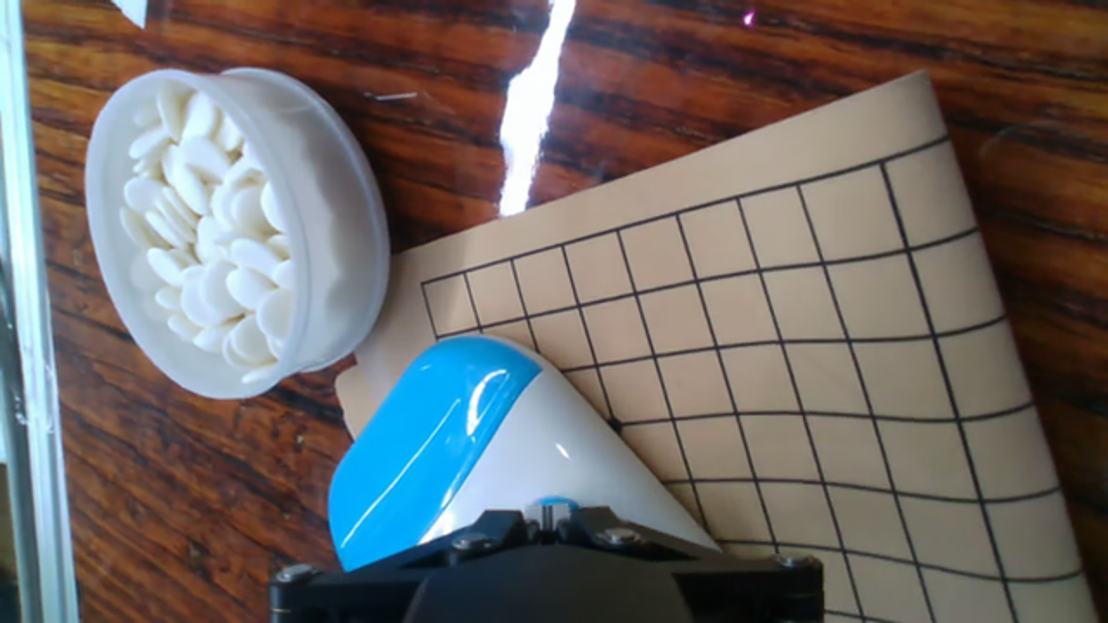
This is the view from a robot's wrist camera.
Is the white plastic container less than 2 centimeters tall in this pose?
no
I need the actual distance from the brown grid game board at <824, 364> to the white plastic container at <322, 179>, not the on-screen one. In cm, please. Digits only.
18.1
